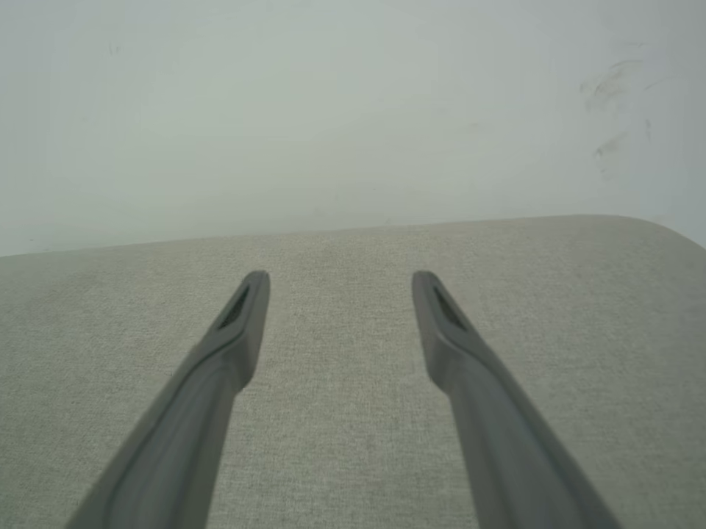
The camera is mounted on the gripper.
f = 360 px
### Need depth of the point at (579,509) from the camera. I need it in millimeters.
52 millimeters

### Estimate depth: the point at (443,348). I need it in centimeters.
8.2 centimeters

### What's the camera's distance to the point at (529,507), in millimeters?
54 millimeters

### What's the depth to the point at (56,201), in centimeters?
67.8 centimeters

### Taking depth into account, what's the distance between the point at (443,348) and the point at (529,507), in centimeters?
3.4 centimeters

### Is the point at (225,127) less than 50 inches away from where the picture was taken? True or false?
true

